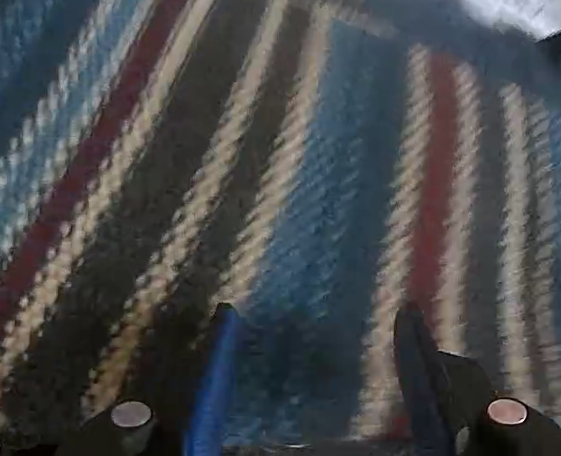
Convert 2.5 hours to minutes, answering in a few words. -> 150 minutes
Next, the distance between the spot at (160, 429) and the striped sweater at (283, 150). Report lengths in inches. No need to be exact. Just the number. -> 4
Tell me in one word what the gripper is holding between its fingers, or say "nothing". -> nothing
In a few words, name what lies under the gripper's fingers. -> a striped, textured fabric
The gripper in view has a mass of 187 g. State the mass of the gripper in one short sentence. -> The gripper has a mass of 187 g.
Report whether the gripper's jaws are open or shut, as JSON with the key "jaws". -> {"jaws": "open"}
